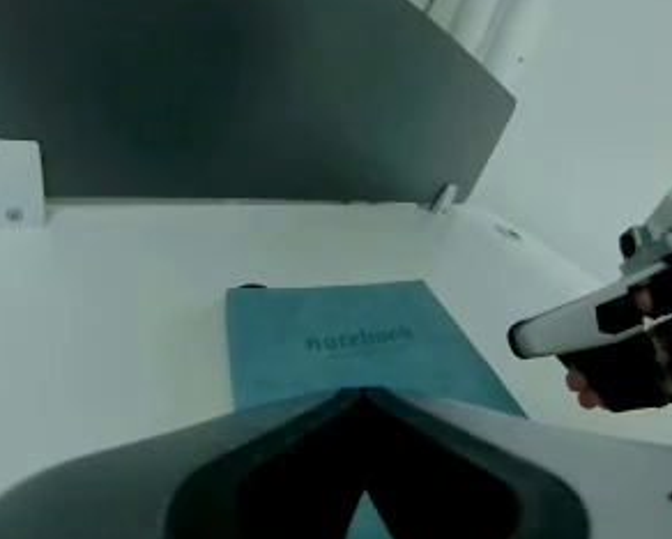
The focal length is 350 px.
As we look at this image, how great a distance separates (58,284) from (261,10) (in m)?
0.24

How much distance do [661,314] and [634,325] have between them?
0.88 inches

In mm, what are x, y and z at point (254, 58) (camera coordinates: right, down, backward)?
(-68, -167, -246)

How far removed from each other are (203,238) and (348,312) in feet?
0.46

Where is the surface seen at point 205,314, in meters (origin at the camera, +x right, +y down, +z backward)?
(-0.083, 0.030, -0.219)

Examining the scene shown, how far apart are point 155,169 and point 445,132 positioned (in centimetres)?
42.2

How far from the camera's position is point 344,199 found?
1.447 feet

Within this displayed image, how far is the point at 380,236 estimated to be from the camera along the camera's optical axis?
43.0cm

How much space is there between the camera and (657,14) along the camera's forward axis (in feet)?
1.55

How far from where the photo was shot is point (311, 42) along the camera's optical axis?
267 mm

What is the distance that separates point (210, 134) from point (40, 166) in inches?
5.17

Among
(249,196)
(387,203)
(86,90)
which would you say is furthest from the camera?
(387,203)

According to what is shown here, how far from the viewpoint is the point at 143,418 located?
0.492 ft

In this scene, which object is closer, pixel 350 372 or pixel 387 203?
pixel 350 372

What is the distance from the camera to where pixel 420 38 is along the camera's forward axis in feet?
1.11

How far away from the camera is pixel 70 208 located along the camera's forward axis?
23.6 cm

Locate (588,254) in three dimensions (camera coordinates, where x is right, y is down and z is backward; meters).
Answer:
(0.615, -0.023, -0.730)

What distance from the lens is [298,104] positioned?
303 millimetres

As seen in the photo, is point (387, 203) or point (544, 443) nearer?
point (544, 443)

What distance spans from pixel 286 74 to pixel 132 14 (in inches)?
5.38

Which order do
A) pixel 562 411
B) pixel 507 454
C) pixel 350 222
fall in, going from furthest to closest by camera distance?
pixel 350 222
pixel 562 411
pixel 507 454

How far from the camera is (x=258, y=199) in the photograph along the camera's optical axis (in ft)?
1.15
